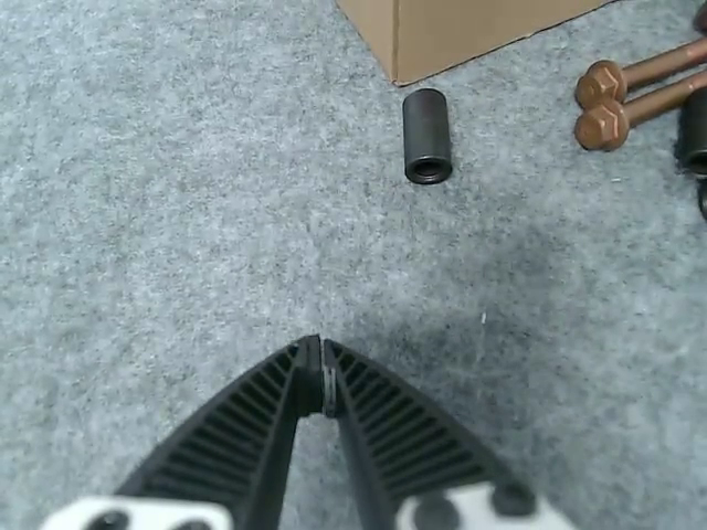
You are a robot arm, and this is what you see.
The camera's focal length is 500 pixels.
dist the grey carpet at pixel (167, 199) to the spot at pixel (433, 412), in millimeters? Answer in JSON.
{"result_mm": 152}
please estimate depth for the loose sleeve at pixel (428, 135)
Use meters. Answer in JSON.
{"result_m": 0.191}
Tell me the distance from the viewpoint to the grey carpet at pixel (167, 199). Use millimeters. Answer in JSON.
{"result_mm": 204}
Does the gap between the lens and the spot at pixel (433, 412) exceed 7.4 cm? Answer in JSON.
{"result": true}
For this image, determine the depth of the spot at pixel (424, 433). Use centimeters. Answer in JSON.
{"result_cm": 9.2}
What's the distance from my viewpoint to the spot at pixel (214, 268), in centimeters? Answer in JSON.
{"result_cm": 18.9}
